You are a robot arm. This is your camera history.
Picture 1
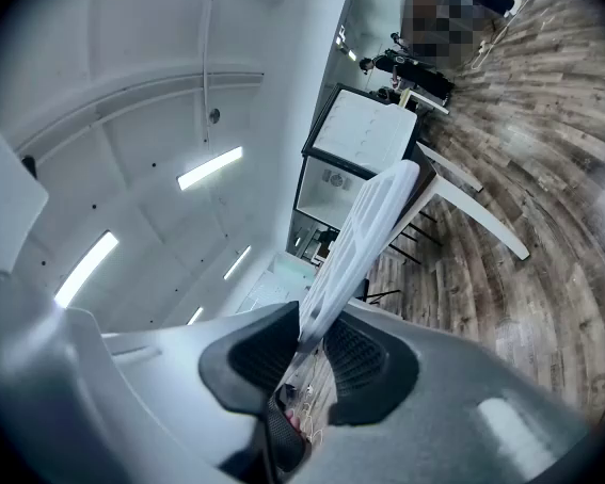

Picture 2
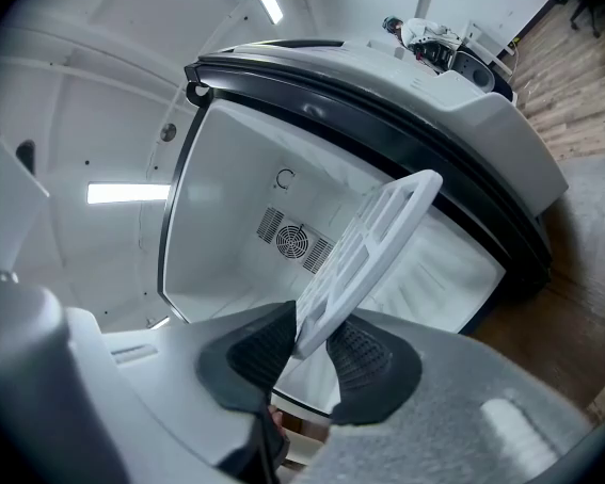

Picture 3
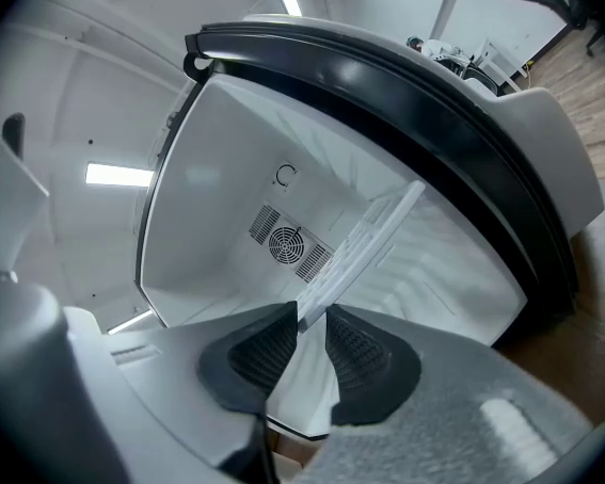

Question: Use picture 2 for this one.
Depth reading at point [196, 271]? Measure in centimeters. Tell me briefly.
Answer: About 32 centimetres from the camera.

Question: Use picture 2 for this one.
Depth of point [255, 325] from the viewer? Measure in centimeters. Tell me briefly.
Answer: About 8 centimetres from the camera.

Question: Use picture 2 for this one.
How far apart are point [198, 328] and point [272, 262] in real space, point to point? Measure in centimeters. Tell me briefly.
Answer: That's roughly 34 centimetres.

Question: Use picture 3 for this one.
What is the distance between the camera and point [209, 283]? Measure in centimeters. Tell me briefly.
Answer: Maybe 34 centimetres.

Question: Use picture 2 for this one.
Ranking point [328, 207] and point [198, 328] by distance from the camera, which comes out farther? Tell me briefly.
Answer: I'd go with point [328, 207].

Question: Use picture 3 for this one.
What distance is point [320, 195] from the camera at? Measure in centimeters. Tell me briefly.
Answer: About 30 centimetres from the camera.

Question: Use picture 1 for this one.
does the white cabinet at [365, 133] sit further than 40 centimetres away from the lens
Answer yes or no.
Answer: Yes.

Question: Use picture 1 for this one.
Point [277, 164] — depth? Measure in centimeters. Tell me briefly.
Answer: I'd say 352 centimetres.

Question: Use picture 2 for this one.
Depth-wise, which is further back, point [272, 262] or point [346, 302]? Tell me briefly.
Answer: It's point [272, 262].

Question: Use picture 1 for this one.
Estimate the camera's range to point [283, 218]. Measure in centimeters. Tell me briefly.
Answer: I'd say 482 centimetres.

